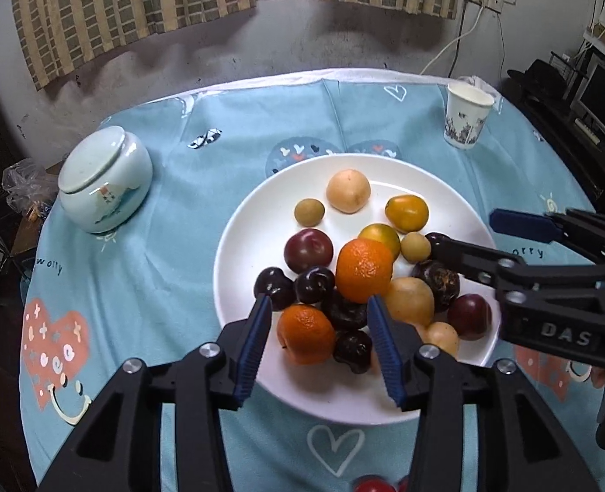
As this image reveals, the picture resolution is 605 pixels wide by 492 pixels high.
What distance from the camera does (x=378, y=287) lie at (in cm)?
17.5

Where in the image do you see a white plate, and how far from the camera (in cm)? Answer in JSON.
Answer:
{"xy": [248, 234], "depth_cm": 24.0}

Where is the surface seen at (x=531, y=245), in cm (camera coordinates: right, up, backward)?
(27.5, -0.4, -23.7)

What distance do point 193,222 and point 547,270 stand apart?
29.2cm

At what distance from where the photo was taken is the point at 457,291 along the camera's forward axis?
196 millimetres

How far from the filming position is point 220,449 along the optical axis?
0.157 feet

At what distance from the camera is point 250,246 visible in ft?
0.78

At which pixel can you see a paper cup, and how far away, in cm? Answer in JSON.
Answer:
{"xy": [467, 116], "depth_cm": 27.9}

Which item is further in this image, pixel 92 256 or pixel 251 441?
pixel 92 256

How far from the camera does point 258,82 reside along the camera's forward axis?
1.375ft

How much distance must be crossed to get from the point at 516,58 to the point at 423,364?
4.627 ft

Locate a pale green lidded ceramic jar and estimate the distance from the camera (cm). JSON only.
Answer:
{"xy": [104, 179], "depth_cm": 22.5}

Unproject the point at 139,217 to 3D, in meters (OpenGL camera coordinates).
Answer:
(-0.195, 0.031, -0.277)

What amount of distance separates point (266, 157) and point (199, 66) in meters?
0.73

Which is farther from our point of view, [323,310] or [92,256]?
[92,256]

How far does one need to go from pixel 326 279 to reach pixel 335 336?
4.2cm

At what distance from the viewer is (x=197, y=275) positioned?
241 millimetres

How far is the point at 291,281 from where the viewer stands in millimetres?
209

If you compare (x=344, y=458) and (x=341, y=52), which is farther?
(x=341, y=52)

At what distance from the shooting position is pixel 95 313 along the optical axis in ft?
0.70
